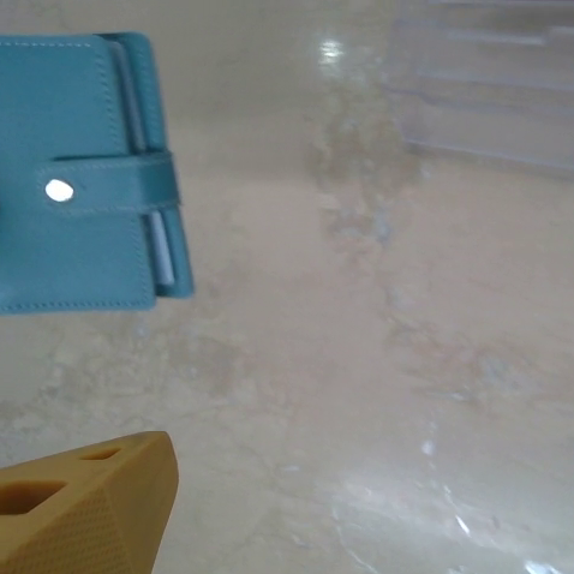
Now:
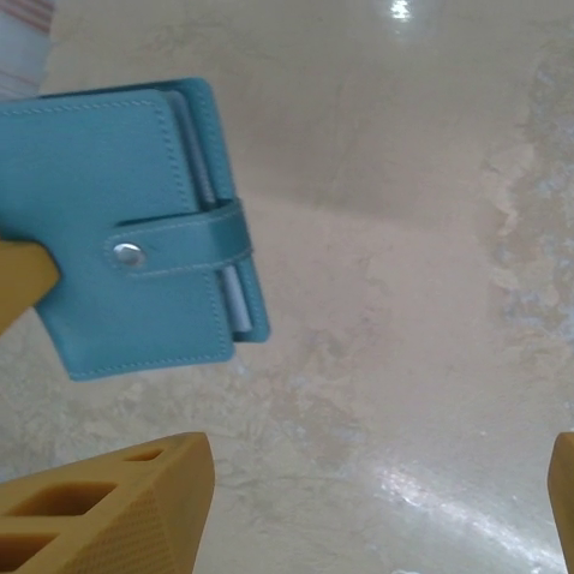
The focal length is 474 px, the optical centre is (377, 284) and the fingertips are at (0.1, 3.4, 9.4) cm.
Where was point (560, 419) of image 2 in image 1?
[380, 302]
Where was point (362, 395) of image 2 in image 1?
[236, 325]
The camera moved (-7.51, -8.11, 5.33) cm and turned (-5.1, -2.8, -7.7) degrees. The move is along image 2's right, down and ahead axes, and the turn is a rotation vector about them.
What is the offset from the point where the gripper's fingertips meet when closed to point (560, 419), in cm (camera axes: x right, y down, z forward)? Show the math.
In image 1: (380, 302)
Lens distortion: small
Corrected for the turn = (380, 302) rotated by (5.1, 2.8, 7.7) degrees = (404, 262)
Parallax in y = 262 - 419 = -157 px
Pixels from centre = 262 - 284 = -22 px
Depth = (focal length · move down - pixels from centre · move ahead) / parallax = (474 · (-8.11) - (-22) · 5.33) / (-157) = (-3844.14 - (-117.26)) / (-157) = -3726.88 / (-157) = 23.7 cm
Right of the camera = (x - centre x) · depth / focal length = (560 - 377) · 23.7 / 474 = 9.1 cm
Down from the camera = (y - centre y) · depth / focal length = (419 - 284) · 23.7 / 474 = 6.8 cm
Offset = (right, down, depth) - fingertips = (9.1, 6.8, 23.7) - (0.1, 3.4, 9.4) = (9.0, 3.4, 14.3) cm
Between the fingers? no
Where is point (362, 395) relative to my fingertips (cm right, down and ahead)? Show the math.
In image 1: (236, 325)
Lens distortion: small
Corrected for the turn = (236, 325) rotated by (5.1, 2.8, 7.7) degrees = (260, 265)
Parallax in y = 265 - 395 = -130 px
Pixels from centre = 265 - 284 = -19 px
Depth = (focal length · move down - pixels from centre · move ahead) / parallax = (474 · (-8.11) - (-19) · 5.33) / (-130) = (-3844.14 - (-101.27)) / (-130) = -3742.87 / (-130) = 28.8 cm
Right of the camera = (x - centre x) · depth / focal length = (362 - 377) · 28.8 / 474 = -0.9 cm
Down from the camera = (y - centre y) · depth / focal length = (395 - 284) · 28.8 / 474 = 6.7 cm
Offset = (right, down, depth) - fingertips = (-0.9, 6.7, 28.8) - (0.1, 3.4, 9.4) = (-1.0, 3.3, 19.4) cm
Between the fingers? no
